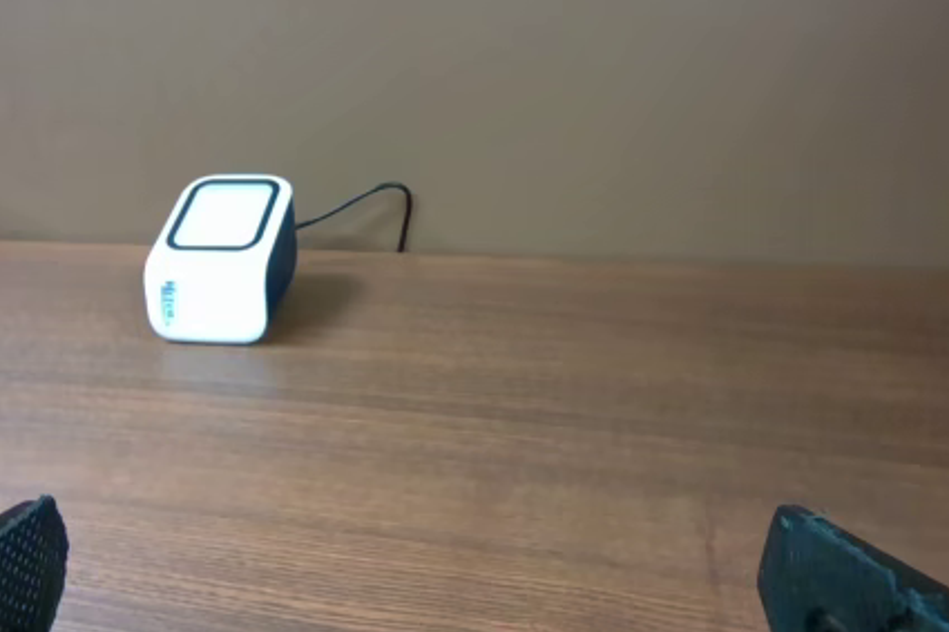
How far is the white barcode scanner laterally from where the fingertips are? Give it in meters. Number only. Count right as positive.

-0.134

Tell me how much farther the gripper must advance to line up with the white barcode scanner. Give it in meters. Number only.

0.377

